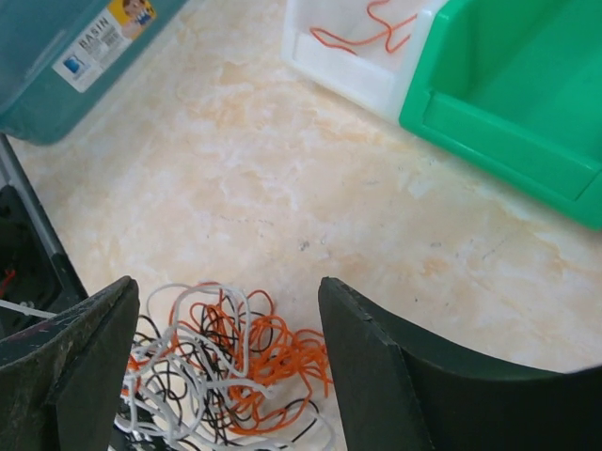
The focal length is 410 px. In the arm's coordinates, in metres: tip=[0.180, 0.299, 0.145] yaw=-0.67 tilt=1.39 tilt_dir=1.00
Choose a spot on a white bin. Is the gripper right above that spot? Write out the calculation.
White bin: pixel (369, 75)
Going straight down, the gripper lands at: (329, 351)
Gap right in the picture ≈ 0.059 m
Gap up in the picture ≈ 0.163 m
Picture right, in the arm's axes = (cos(yaw), sin(yaw)) = (cos(-0.67), sin(-0.67)) = (0.784, -0.621)
Picture up, in the arm's axes = (-sin(yaw), cos(yaw)) = (0.621, 0.784)
Move = gap right * picture right + gap up * picture up = 0.059 * (0.784, -0.621) + 0.163 * (0.621, 0.784) = (0.147, 0.091) m
Goal = tip + move = (0.180, 0.299) + (0.147, 0.091) = (0.327, 0.390) m
Distance to move = sqrt(0.147^2 + 0.091^2) = 0.173 m
Lined up (within 0.02 m)? 0.173 >= 0.02, so no
